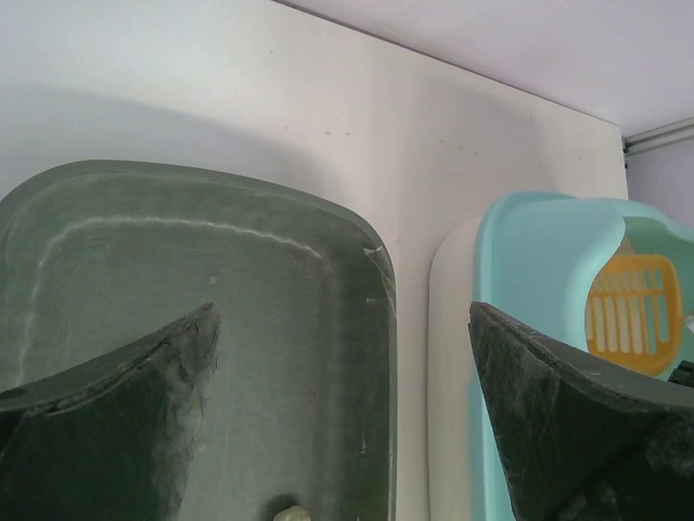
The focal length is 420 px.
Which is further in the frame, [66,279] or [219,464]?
[219,464]

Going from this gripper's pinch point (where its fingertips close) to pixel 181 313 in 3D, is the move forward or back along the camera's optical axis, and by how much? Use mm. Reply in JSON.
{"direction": "forward", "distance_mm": 148}

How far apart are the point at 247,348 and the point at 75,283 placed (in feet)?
0.40

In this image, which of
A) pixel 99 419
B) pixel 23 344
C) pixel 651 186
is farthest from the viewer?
pixel 651 186

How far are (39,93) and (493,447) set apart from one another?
0.41 metres

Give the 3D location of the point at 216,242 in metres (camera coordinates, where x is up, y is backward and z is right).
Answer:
(0.014, -0.315, -0.100)

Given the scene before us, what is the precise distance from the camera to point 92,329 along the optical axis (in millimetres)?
265

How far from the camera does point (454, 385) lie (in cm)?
36.4

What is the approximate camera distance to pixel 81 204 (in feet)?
0.81

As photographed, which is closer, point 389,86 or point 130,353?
point 130,353

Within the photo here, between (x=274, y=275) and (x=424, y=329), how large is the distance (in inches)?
6.73

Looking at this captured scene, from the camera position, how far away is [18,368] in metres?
0.24

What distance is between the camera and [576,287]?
308 mm

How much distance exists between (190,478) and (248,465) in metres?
0.04

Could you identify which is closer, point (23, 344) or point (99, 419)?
point (99, 419)

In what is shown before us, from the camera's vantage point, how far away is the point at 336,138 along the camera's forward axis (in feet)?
1.28

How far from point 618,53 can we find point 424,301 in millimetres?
391

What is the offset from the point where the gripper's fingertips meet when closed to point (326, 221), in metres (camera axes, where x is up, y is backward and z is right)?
(0.048, -0.167, -0.015)

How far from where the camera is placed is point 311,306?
0.36 m

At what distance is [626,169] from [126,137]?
2.863 feet

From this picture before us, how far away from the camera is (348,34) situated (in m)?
0.41

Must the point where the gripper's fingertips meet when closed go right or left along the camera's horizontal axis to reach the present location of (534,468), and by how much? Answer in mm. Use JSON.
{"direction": "right", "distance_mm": 46}

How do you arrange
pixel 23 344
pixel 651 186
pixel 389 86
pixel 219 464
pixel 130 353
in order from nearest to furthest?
1. pixel 130 353
2. pixel 23 344
3. pixel 219 464
4. pixel 389 86
5. pixel 651 186

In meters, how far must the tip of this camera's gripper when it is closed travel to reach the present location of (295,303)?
0.20

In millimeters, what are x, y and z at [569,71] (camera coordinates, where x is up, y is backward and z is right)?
(245, -538, 283)

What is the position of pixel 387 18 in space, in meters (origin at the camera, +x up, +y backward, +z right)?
(0.240, -0.415, 0.037)

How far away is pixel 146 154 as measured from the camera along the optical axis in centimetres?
29.6
